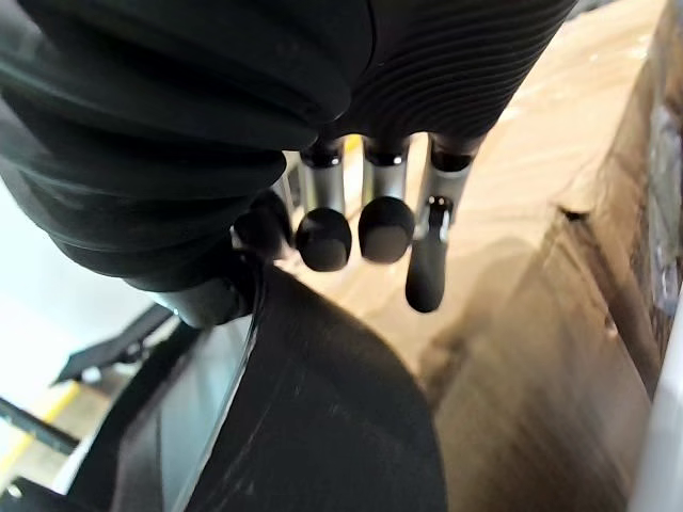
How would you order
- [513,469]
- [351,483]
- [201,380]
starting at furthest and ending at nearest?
[201,380] → [513,469] → [351,483]

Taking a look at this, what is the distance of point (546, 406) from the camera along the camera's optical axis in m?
0.10

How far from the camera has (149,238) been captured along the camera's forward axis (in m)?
0.06

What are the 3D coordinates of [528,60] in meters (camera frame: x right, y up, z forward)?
(0.042, 0.045, 0.069)

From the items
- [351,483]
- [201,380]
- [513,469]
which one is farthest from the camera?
[201,380]

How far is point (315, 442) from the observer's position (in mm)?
63

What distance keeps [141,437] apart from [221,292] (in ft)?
0.43

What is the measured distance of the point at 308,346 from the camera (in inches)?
2.80

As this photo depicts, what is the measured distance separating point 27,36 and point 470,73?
73 millimetres

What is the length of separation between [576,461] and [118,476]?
0.19m

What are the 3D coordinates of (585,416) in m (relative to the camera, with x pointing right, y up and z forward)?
(0.081, -0.048, 0.104)

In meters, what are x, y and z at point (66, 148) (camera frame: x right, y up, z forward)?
(-0.039, 0.018, 0.047)

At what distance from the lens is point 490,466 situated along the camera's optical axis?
3.50 inches

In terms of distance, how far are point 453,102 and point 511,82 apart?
13mm

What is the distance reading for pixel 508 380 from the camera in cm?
9.9

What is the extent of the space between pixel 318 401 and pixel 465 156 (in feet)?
0.27

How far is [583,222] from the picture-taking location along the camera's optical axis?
0.393ft

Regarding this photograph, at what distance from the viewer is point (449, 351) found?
0.11 metres

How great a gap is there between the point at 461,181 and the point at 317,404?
0.09m

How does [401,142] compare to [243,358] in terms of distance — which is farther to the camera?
[401,142]

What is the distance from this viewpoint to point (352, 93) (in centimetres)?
6.7

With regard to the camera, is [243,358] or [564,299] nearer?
[243,358]

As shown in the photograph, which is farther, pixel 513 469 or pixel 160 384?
pixel 160 384
